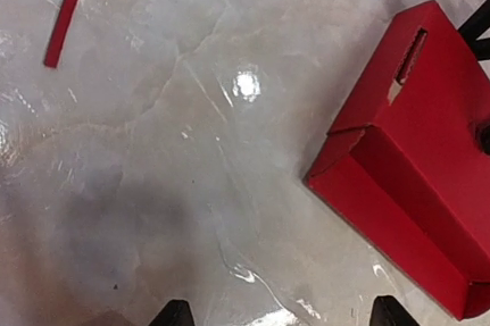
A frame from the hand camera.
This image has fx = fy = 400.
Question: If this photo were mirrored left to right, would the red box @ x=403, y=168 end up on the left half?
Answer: Yes.

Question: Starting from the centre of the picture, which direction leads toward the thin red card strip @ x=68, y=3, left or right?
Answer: Left.

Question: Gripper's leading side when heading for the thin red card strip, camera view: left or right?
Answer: Left.

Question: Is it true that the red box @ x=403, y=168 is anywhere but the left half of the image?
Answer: Yes.

